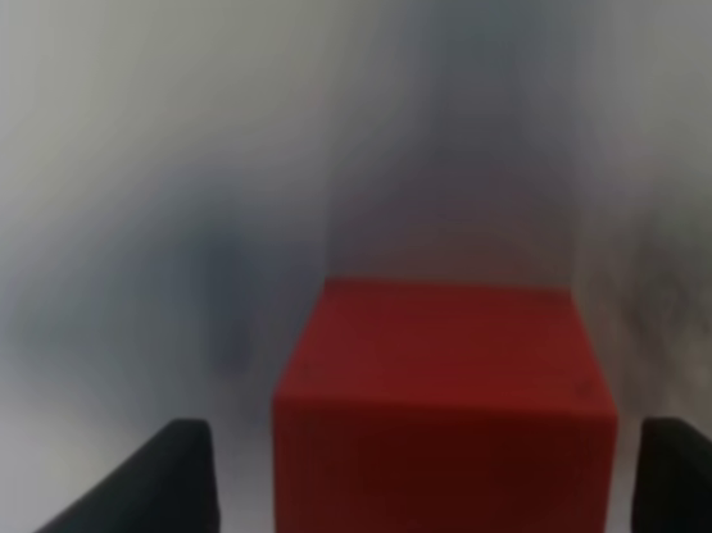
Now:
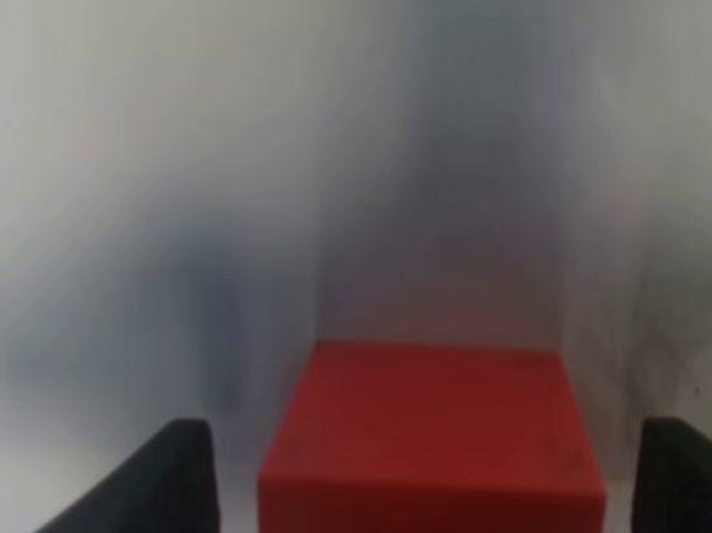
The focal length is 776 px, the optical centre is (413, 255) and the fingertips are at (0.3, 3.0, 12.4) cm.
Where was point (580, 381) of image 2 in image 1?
[589, 318]
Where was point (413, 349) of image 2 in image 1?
[424, 288]
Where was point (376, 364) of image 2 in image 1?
[387, 301]
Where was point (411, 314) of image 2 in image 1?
[422, 255]
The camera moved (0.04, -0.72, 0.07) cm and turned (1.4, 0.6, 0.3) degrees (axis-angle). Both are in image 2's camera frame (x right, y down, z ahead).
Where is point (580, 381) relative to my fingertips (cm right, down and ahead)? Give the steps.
Match in image 1: (589, 318)
Lens distortion: small
Without the rotation = (589, 318) rotated by (-1.4, -0.6, -0.3) degrees = (581, 336)
Shift in y = 336 - 381 = -45 px
Pixels from centre = 336 - 255 = 81 px
Depth = (focal length * move down - pixels from centre * move ahead) / shift = (776 * (-0.72) - 81 * 0.07) / (-45) = (-558.72 - 5.67) / (-45) = -564.39 / (-45) = 12.5 cm
Right of the camera = (x - centre x) * depth / focal length = (580 - 413) * 12.5 / 776 = 2.7 cm
Down from the camera = (y - centre y) * depth / focal length = (381 - 255) * 12.5 / 776 = 2.0 cm
From the fingertips = (right, down, depth) - fingertips = (2.7, 2.0, 12.5) - (0.3, 3.0, 12.4) = (2.4, -1.0, 0.1) cm
Would the fingertips close on that exact spot? maybe
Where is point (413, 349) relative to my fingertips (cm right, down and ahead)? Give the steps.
Match in image 1: (424, 288)
Lens distortion: small
Without the rotation = (424, 288) rotated by (-1.4, -0.6, -0.3) degrees = (416, 307)
Shift in y = 307 - 349 = -42 px
Pixels from centre = 307 - 255 = 52 px
Depth = (focal length * move down - pixels from centre * move ahead) / shift = (776 * (-0.72) - 52 * 0.07) / (-42) = (-558.72 - 3.64) / (-42) = -562.36 / (-42) = 13.4 cm
Right of the camera = (x - centre x) * depth / focal length = (413 - 413) * 13.4 / 776 = 0.0 cm
Down from the camera = (y - centre y) * depth / focal length = (349 - 255) * 13.4 / 776 = 1.6 cm
From the fingertips = (right, down, depth) - fingertips = (0.0, 1.6, 13.4) - (0.3, 3.0, 12.4) = (-0.3, -1.4, 1.0) cm
Would the fingertips close on that exact spot? maybe
